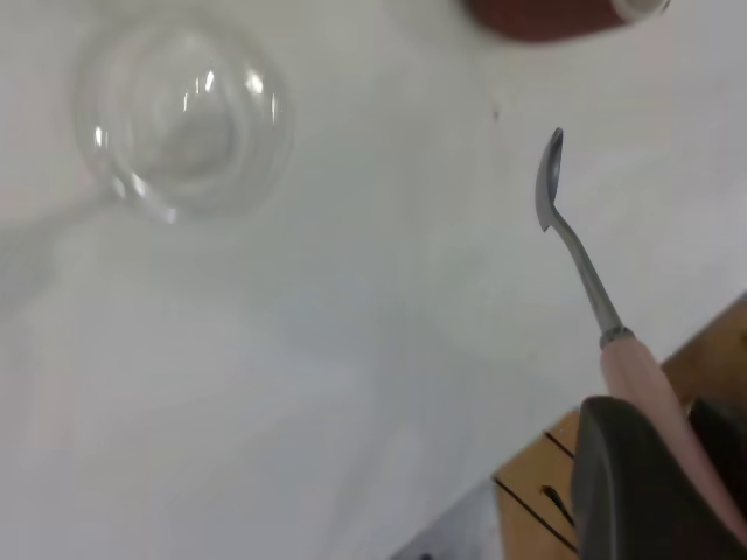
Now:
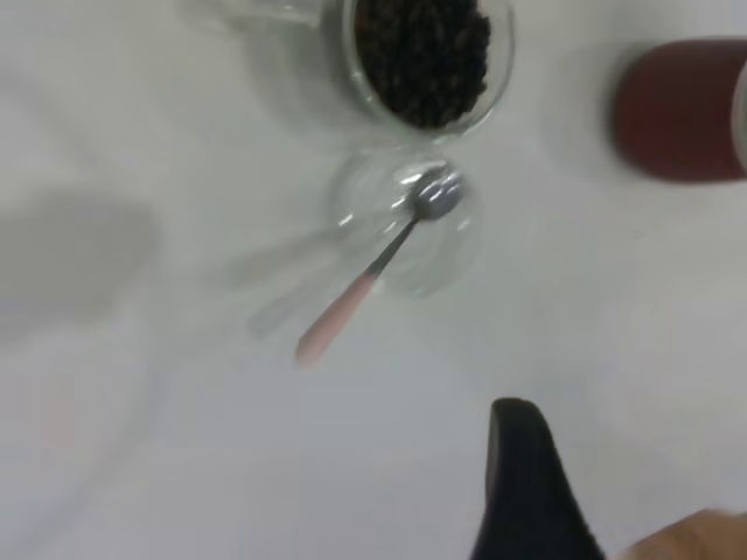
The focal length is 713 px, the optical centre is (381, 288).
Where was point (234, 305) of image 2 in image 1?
out of view
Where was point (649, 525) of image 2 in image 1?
[541, 425]
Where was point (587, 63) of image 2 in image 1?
out of view
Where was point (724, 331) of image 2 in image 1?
[599, 210]
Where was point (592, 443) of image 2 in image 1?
[477, 349]
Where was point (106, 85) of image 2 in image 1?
out of view
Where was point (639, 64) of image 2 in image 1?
out of view
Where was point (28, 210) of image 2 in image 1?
out of view
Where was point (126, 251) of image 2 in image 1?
out of view
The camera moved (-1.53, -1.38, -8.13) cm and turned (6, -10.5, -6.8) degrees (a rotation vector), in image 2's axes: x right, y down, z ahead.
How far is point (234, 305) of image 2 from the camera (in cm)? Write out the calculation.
Same point in image 1: out of view, so can't triangulate
Depth by eye ≈ 35.8 cm
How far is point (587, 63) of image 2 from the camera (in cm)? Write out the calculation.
Same point in image 1: out of view, so can't triangulate
Depth by eye ≈ 45.1 cm
